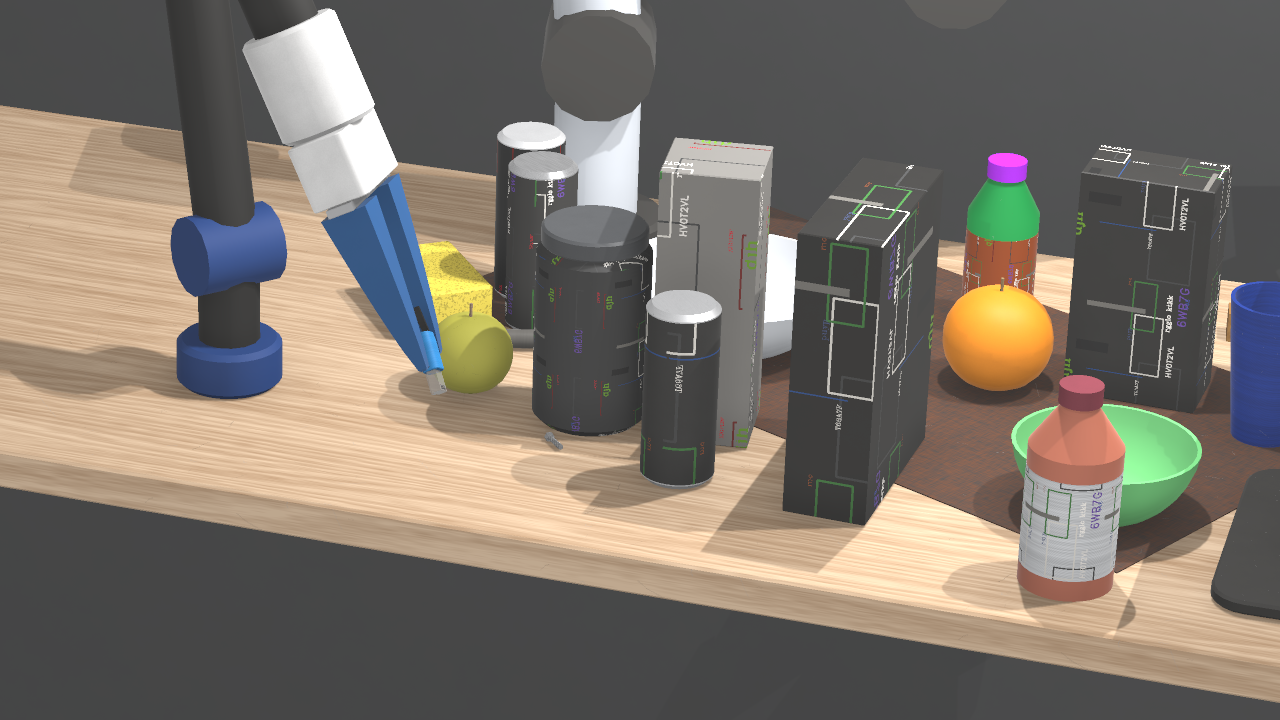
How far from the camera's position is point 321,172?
102.13 inches

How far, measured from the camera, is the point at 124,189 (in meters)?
3.265

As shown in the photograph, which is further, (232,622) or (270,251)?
(232,622)

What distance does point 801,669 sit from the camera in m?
3.756

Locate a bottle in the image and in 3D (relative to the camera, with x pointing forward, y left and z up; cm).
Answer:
[1072, 497], at (261.2, -28.7, -9.1)

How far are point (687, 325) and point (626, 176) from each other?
1.385 ft

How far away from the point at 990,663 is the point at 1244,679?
43.91 inches

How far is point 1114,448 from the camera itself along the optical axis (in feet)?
8.577

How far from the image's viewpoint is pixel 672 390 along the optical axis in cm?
274.6

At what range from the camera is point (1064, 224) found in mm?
3503

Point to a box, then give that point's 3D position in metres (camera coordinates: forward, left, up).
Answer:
[861,339], at (2.681, -0.151, 0.014)

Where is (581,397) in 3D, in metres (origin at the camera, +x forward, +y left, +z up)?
(2.837, 0.042, -0.027)

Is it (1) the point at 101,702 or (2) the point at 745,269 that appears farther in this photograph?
(1) the point at 101,702

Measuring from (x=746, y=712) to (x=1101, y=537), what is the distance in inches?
47.25

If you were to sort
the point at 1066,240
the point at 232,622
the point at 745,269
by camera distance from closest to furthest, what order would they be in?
the point at 745,269, the point at 1066,240, the point at 232,622

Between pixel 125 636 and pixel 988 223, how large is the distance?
1300 millimetres

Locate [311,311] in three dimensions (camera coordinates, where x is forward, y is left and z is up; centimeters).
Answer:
(304.6, 25.4, 3.8)

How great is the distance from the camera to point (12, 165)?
3306 mm

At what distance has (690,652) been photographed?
378.4 centimetres
